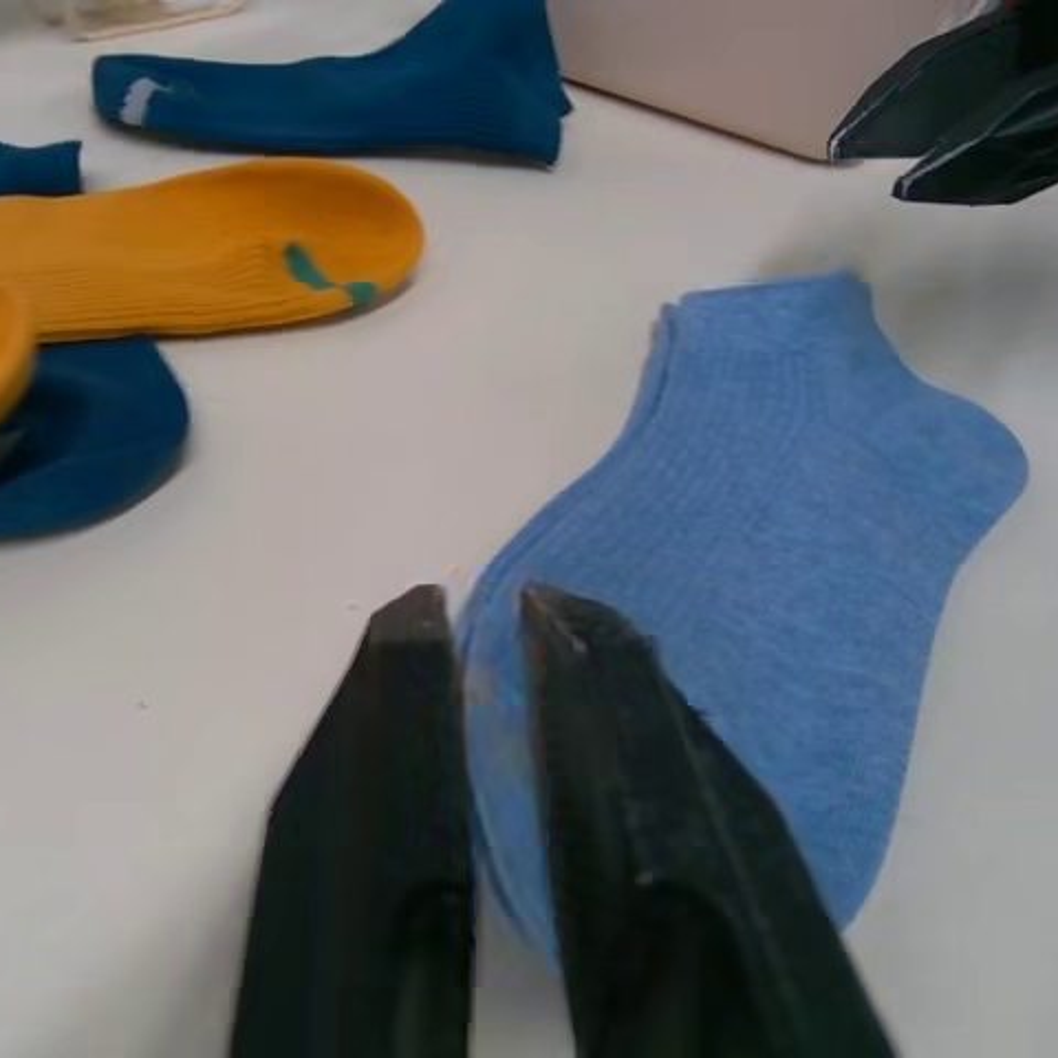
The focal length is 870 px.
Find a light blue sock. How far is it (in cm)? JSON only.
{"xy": [790, 501], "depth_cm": 21.1}
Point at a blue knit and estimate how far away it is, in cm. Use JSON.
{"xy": [472, 82], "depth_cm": 34.8}
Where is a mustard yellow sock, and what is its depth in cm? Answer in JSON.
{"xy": [256, 243], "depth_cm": 27.6}
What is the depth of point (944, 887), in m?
0.154
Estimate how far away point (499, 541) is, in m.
0.206
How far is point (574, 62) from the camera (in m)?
0.422
